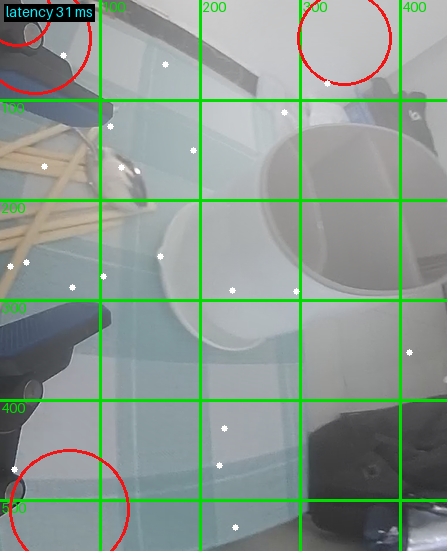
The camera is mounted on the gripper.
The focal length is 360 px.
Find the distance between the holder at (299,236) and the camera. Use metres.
about 0.178 m
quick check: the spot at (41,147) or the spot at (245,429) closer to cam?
the spot at (41,147)
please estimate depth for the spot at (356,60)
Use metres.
about 1.051 m
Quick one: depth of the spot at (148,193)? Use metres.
about 0.256 m
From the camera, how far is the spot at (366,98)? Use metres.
about 1.140 m
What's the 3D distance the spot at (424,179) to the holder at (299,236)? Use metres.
about 0.105 m
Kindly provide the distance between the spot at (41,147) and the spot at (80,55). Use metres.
about 0.104 m
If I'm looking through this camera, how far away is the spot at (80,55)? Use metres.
about 0.242 m
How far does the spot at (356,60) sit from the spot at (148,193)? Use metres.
about 1.178 m
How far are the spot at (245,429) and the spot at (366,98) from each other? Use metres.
about 1.271 m
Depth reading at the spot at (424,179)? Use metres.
about 0.204 m
